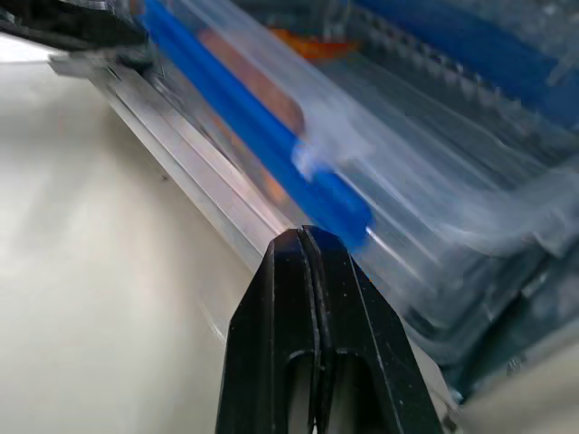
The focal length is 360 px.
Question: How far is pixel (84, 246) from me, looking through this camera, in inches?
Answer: 6.9 inches

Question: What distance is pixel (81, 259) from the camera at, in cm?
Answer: 17.0 centimetres

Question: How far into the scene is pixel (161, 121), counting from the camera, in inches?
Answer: 6.5 inches

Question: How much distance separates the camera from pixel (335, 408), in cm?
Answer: 6.1 centimetres

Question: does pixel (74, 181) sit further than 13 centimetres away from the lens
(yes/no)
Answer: Yes

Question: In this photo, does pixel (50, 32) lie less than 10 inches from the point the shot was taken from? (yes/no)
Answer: Yes

